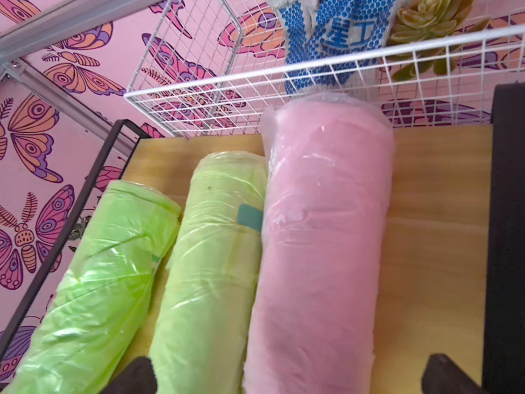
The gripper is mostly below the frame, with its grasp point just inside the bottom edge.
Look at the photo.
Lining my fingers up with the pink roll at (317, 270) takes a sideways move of 1.0 centimeters right.
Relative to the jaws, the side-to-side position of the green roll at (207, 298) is 3.4 centimeters left.
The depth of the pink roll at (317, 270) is 11.8 centimeters.
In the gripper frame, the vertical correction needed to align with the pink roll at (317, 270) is 1.2 centimeters up.
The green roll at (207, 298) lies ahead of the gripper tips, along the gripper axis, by 3.6 centimeters.
